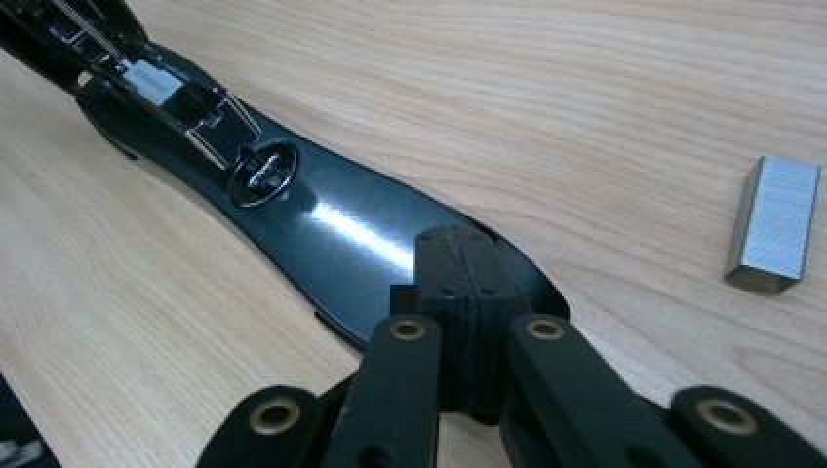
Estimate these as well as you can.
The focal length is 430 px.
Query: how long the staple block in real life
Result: 0.037 meters
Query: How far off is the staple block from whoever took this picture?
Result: 0.105 meters
